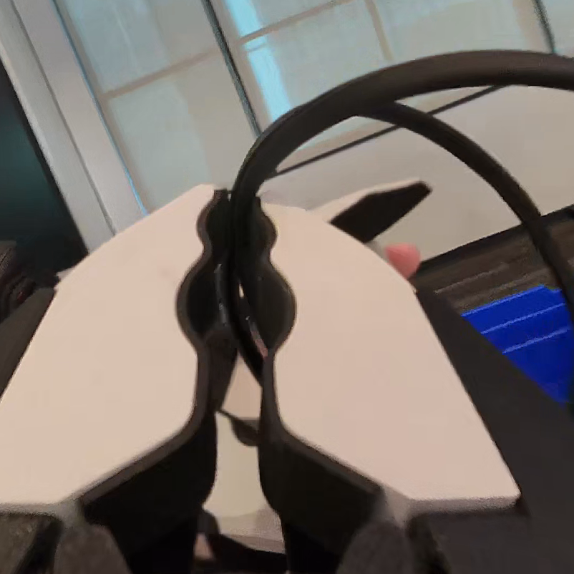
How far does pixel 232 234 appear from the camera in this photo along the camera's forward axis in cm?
12.9

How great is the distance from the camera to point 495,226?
3088mm

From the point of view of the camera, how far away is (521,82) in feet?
0.349

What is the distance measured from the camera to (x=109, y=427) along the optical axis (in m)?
0.073

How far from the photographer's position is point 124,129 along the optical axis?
9.378ft

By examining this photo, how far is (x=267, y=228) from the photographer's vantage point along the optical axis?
11.2 centimetres
